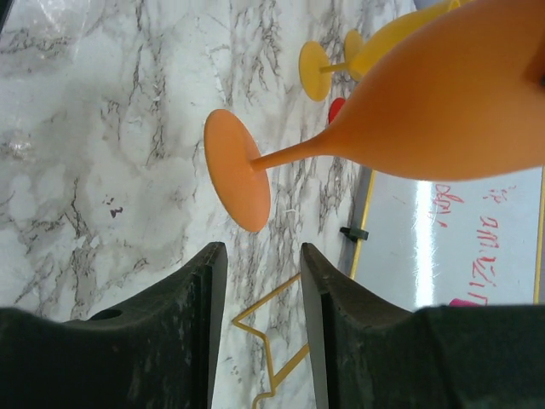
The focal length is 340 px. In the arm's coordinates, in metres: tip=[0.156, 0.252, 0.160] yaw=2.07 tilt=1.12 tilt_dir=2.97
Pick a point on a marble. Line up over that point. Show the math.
Marble: at (112, 84)
Spot straight below the gripper: (108, 225)
Gap right in the picture ≈ 0.008 m
Gap up in the picture ≈ 0.102 m
Picture right, in the arm's axes = (cos(yaw), sin(yaw)) = (cos(2.07), sin(2.07)) = (-0.479, 0.878)
Picture up, in the arm's axes = (-sin(yaw), cos(yaw)) = (-0.878, -0.479)
Move = gap right * picture right + gap up * picture up = 0.008 * (-0.479, 0.878) + 0.102 * (-0.878, -0.479) = (-0.093, -0.042) m
Target = tip + move = (0.156, 0.252) + (-0.093, -0.042) = (0.063, 0.210) m
Length of the move = sqrt((-0.093)^2 + (-0.042)^2) = 0.102 m
Lined up already (within 0.02 m)? 0.102 >= 0.02, so no
